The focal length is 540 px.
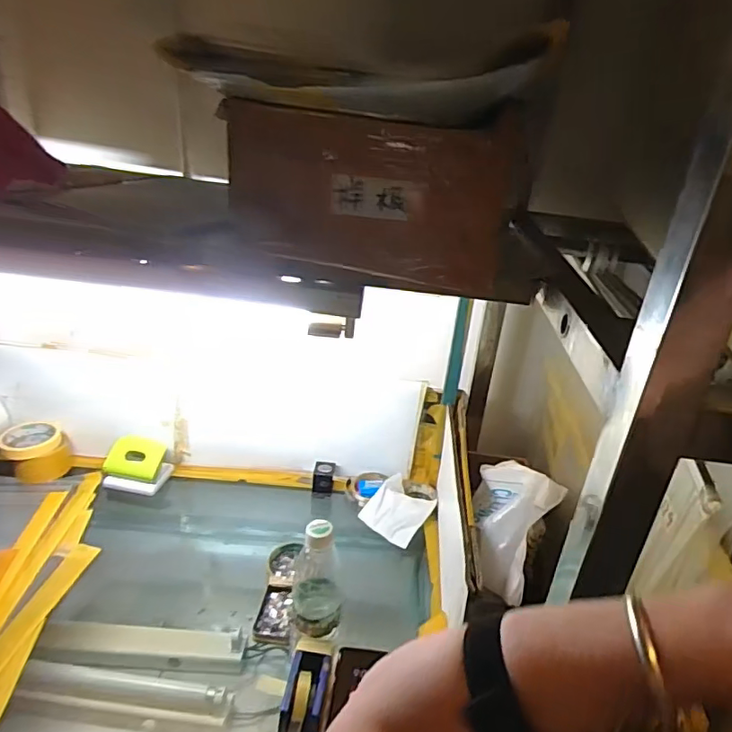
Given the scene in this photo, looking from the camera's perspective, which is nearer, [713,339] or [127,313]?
[713,339]

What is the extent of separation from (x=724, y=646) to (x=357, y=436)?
3.857ft

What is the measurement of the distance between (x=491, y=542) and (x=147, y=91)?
1221 mm

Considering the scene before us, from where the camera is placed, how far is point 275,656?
3.273ft

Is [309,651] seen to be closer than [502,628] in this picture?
No

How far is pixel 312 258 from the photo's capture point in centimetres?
58.1

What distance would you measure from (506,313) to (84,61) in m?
0.979

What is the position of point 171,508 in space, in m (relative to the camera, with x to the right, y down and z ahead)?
(-0.411, 0.306, 1.209)

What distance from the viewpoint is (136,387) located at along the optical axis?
1640 mm

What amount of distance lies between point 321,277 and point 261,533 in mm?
924

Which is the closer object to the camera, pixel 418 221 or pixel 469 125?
pixel 469 125

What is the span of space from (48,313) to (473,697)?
1329 mm

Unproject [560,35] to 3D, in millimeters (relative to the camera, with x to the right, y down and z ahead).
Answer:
(315, -531, 827)

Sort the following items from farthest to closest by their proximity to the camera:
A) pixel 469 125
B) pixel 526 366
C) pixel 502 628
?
pixel 526 366 > pixel 469 125 > pixel 502 628

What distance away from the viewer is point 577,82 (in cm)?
83.7

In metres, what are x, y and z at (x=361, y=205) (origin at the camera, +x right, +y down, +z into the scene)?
(-0.002, -0.153, 0.510)

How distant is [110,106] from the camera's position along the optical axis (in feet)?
3.915

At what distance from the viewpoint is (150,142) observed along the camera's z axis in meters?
1.305

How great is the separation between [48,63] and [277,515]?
1042 mm

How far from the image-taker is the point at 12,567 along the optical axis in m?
0.913

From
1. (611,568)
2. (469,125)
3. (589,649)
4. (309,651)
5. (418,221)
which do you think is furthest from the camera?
(309,651)

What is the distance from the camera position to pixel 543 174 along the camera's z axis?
2.951 feet

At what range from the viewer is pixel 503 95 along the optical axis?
1.491 feet
